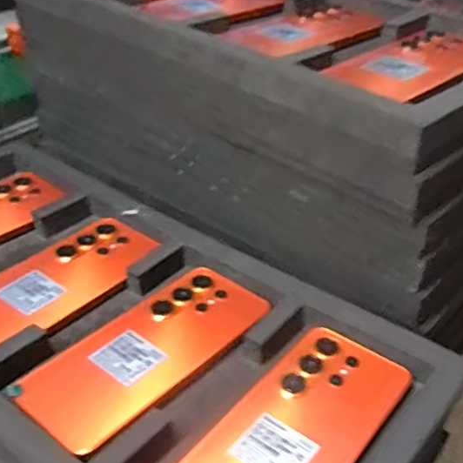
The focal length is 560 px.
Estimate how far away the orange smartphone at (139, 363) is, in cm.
38.0
